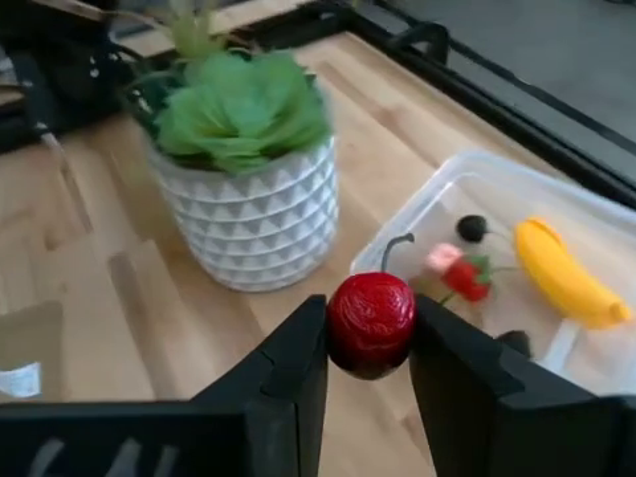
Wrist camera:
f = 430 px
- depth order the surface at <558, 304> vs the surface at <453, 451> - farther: The surface at <558, 304>.
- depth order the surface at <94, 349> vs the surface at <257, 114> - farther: The surface at <94, 349>.
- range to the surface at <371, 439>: 27.1 centimetres.
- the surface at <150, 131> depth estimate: 26.0 centimetres.
